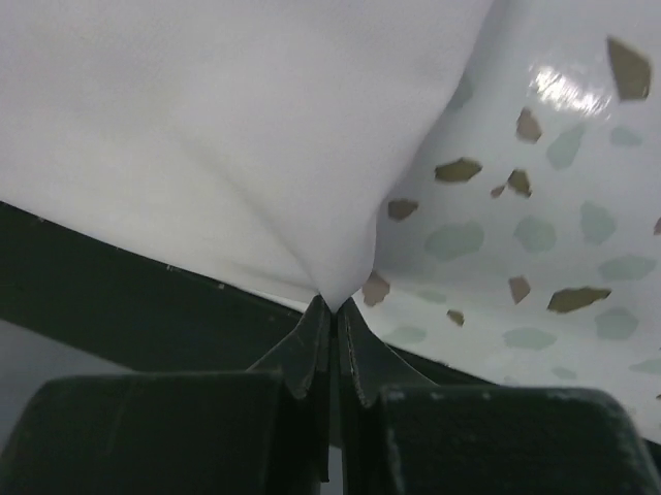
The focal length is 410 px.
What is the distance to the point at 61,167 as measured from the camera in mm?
151

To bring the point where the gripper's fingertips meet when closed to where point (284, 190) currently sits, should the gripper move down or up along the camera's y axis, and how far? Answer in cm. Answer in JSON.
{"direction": "up", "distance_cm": 3.8}

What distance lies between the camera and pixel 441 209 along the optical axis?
135 millimetres

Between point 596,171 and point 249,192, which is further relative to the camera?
point 249,192

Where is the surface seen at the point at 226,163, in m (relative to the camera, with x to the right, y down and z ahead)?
(-0.037, -0.030, 0.133)

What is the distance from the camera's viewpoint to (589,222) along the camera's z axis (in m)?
0.125

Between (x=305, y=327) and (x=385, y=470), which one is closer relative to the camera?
(x=385, y=470)

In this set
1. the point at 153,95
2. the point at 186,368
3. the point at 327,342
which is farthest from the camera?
the point at 186,368

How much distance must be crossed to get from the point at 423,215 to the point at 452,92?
0.141ft

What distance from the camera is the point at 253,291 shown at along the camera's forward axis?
18.6 cm

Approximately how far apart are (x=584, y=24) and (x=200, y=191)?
0.396 feet

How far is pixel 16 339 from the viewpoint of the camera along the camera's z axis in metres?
0.284

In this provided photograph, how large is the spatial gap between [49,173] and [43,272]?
89 mm

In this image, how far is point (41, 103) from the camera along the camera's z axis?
14.2 centimetres

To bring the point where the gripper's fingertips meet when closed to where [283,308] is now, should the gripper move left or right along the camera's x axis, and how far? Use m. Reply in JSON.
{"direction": "left", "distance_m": 0.024}

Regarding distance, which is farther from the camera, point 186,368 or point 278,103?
point 186,368

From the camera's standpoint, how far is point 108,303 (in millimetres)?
221

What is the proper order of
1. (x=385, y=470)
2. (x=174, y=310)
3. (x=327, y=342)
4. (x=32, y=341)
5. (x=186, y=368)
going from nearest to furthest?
(x=385, y=470) → (x=327, y=342) → (x=174, y=310) → (x=186, y=368) → (x=32, y=341)

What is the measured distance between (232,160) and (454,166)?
0.070 m

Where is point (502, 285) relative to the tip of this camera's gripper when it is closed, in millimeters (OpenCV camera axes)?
(62, -6, 0)

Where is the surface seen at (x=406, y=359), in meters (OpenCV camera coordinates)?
(0.032, 0.050, 0.192)

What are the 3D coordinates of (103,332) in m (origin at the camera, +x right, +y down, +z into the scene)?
(-0.142, 0.048, 0.244)

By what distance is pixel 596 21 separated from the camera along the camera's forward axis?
3.62 inches

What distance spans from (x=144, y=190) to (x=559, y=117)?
0.454 ft

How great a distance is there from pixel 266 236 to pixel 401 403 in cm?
11.9

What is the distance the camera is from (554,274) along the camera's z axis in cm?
14.1

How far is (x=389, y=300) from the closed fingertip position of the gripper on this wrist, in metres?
0.031
